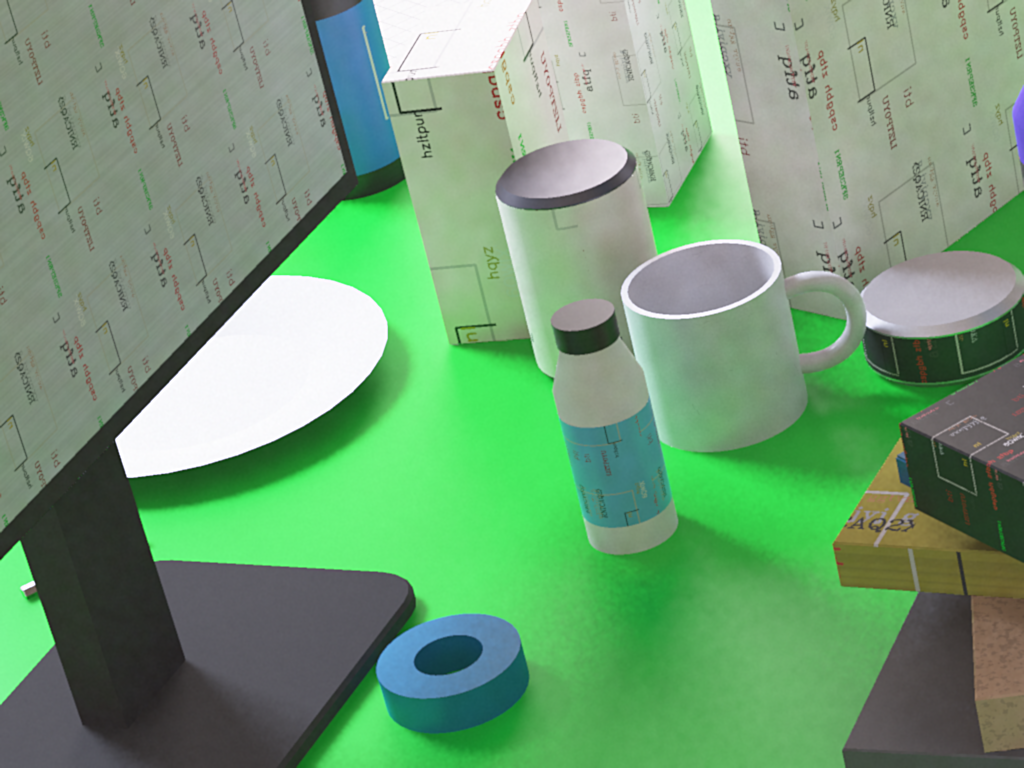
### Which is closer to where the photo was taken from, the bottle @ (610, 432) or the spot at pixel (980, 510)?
The spot at pixel (980, 510).

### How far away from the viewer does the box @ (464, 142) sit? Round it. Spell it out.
One hundred seventy-two centimetres.

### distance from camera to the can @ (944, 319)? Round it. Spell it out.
One hundred sixty-two centimetres.

